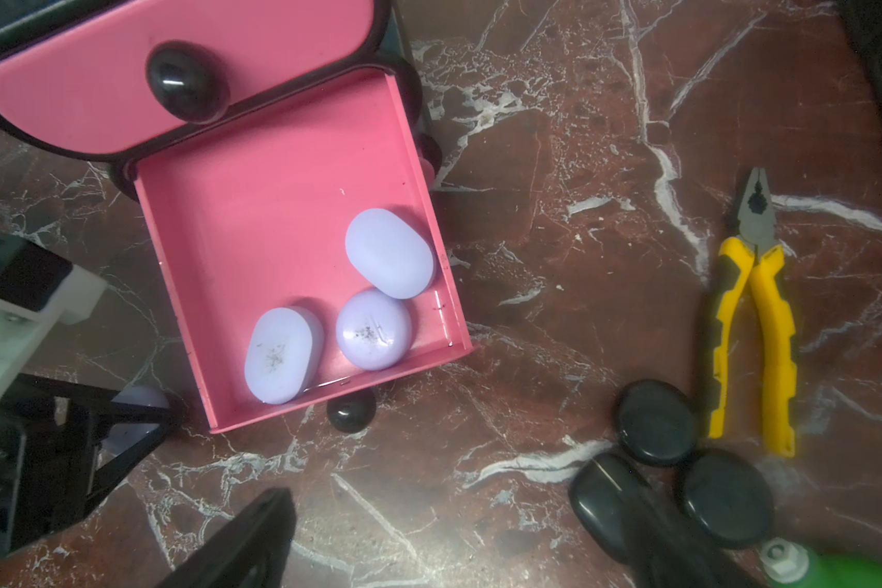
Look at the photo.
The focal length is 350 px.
Input: As seen from the wrist camera, should the black knob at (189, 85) be pushed left or right so that it lines up with the gripper? Return JSON.
Output: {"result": "right"}
Input: In this wrist-camera shot, is the black knob to the right or the left of the green plastic-handled implement? Return JSON.
Output: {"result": "left"}
Input: Determine whether the black knob is down or up from the green plastic-handled implement in the image. Return JSON.
Output: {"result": "up"}
